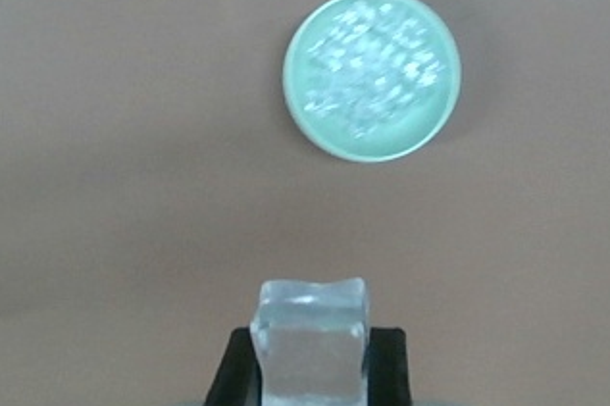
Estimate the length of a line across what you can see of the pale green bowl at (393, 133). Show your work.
Physical size ≈ 13.8 cm
Opposite edges: (283, 76), (458, 76)
Apparent size = 458 - 283 = 175 px
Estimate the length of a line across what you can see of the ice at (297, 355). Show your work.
Physical size ≈ 2.0 cm
Opposite edges: (258, 355), (362, 355)
Apparent size = 362 - 258 = 104 px
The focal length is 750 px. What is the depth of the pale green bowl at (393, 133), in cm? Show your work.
Depth = focal length × physical size / apparent size = 750 × 13.8 / 175 = 59.1 cm
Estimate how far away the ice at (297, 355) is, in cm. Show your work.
Depth = focal length × physical size / apparent size = 750 × 2.0 / 104 = 14.4 cm
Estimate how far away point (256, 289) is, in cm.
65.0
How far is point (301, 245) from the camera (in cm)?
65.3
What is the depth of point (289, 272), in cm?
65.6
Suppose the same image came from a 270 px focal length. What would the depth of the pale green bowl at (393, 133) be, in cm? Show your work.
Depth = focal length × physical size / apparent size = 270 × 13.8 / 175 = 21.3 cm
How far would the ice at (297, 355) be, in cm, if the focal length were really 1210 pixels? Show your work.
Depth = focal length × physical size / apparent size = 1210 × 2.0 / 104 = 23.3 cm
